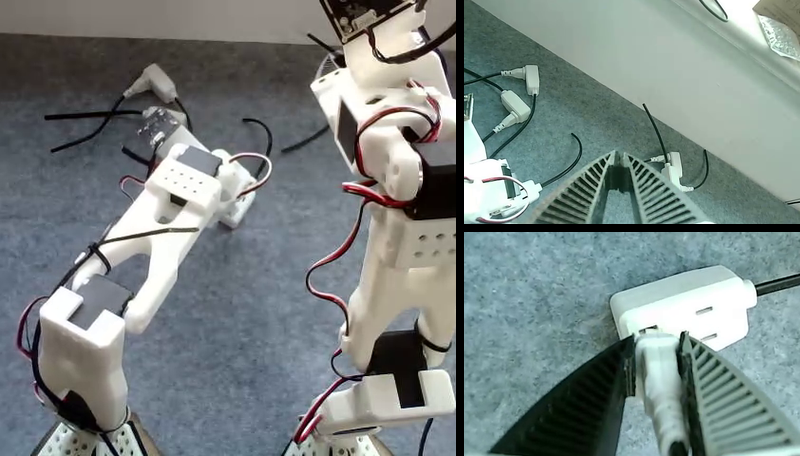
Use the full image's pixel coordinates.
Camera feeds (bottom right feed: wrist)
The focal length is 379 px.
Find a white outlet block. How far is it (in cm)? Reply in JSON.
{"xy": [686, 304], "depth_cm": 13.7}
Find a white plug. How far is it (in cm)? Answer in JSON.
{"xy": [661, 383], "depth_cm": 11.2}
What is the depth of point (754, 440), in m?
0.08
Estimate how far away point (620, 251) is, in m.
0.14
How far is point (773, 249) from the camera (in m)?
0.16
